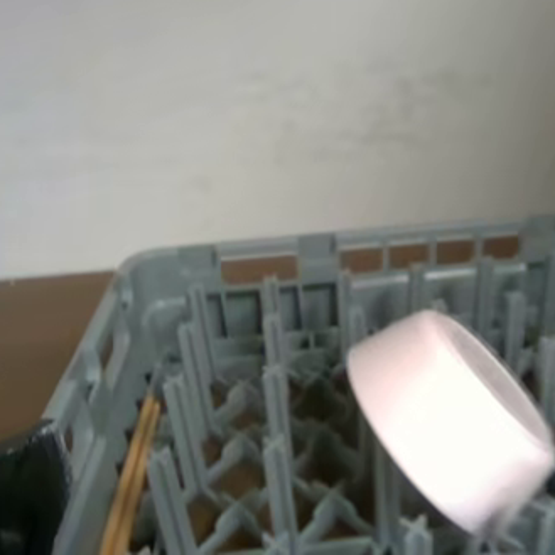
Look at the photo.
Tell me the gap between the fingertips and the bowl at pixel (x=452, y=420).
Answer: 16.1 centimetres.
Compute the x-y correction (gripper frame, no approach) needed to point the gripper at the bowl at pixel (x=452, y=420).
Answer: 5.6 centimetres to the right, 9.7 centimetres down.
